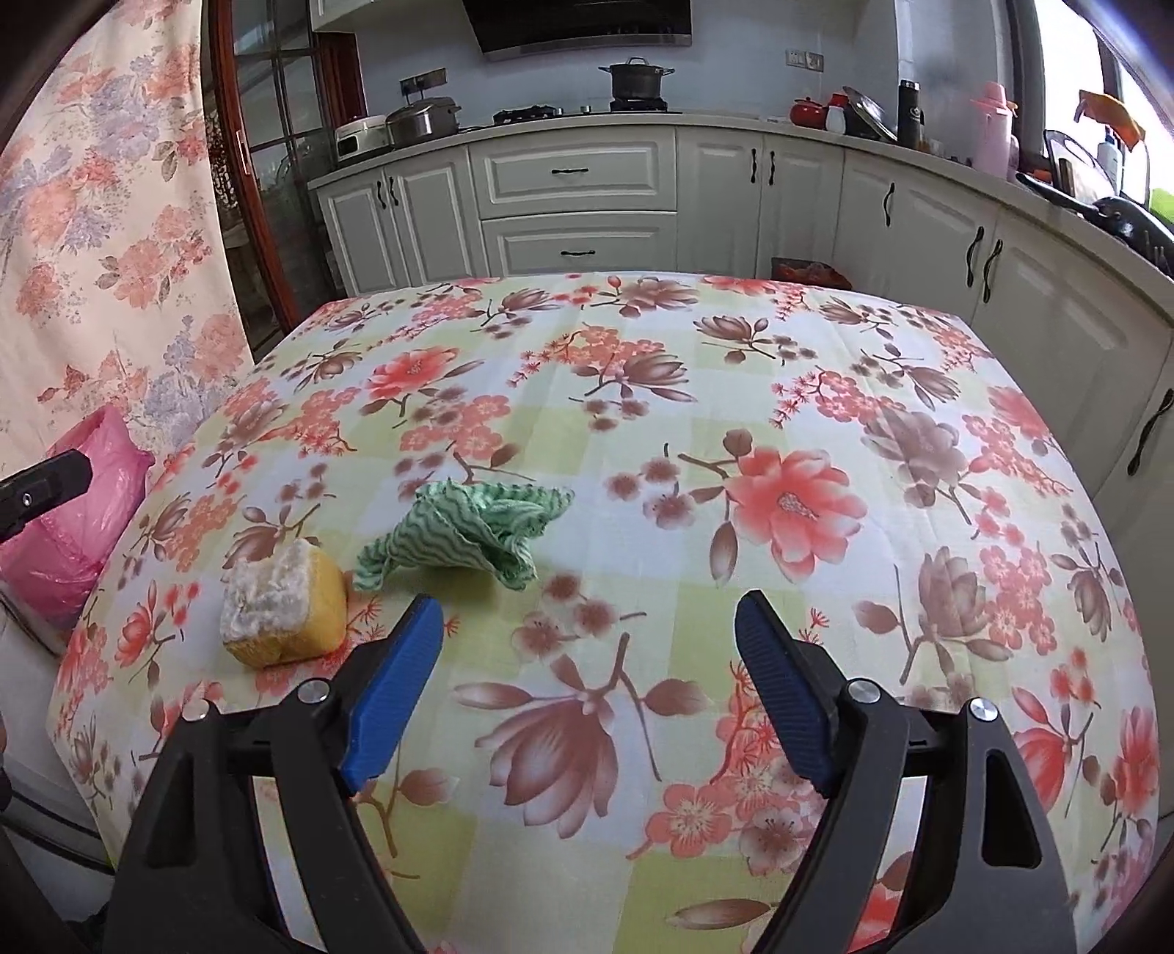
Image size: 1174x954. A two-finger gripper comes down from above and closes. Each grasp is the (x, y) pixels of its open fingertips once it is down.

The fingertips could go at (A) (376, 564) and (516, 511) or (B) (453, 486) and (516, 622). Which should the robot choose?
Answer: B

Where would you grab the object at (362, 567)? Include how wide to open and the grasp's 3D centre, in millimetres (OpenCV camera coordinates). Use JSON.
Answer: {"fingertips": [[395, 613], [517, 478]], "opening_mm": 90, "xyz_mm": [-60, 26, 201]}

